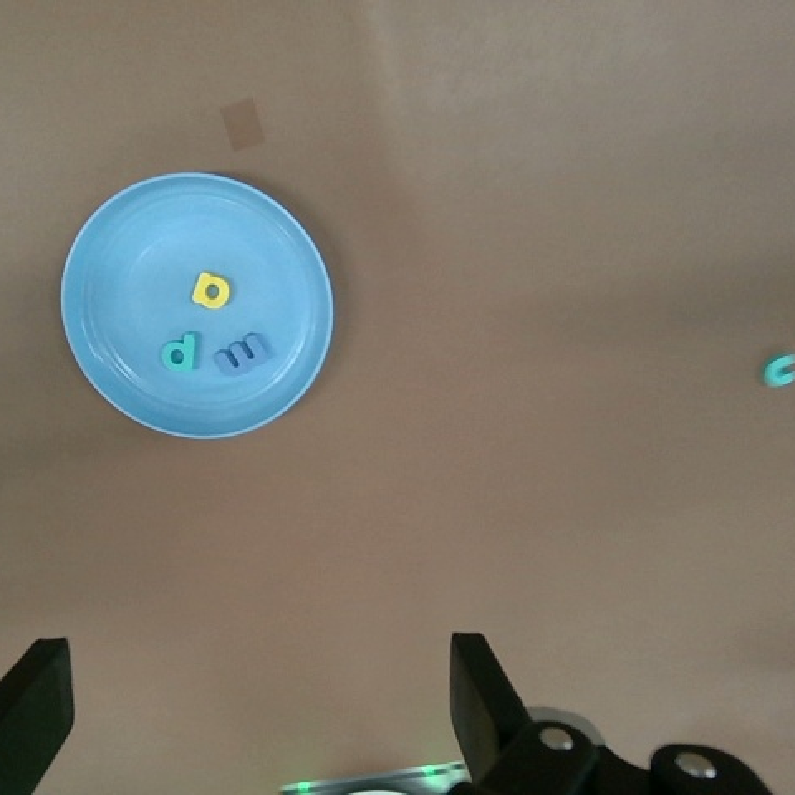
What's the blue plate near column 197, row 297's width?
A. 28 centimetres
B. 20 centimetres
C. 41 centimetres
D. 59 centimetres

B

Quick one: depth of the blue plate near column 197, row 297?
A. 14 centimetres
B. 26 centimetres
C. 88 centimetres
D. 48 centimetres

D

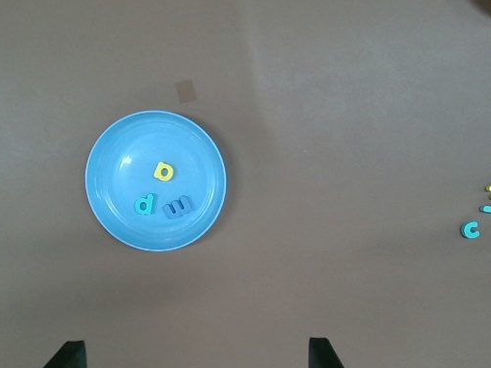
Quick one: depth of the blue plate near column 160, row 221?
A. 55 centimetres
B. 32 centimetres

A

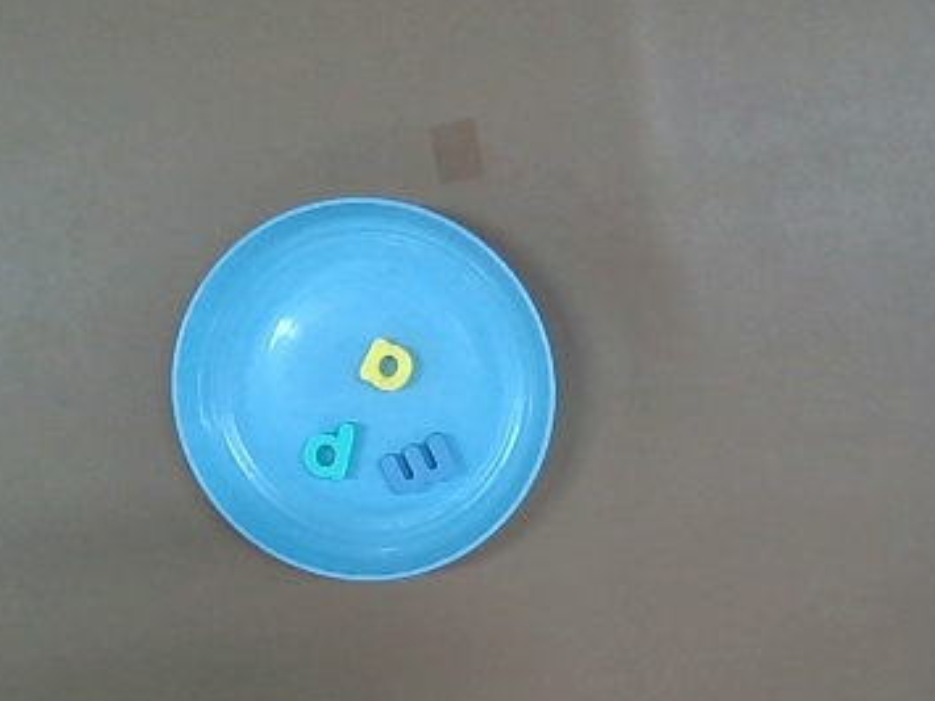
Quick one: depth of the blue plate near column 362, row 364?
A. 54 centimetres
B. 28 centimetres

A

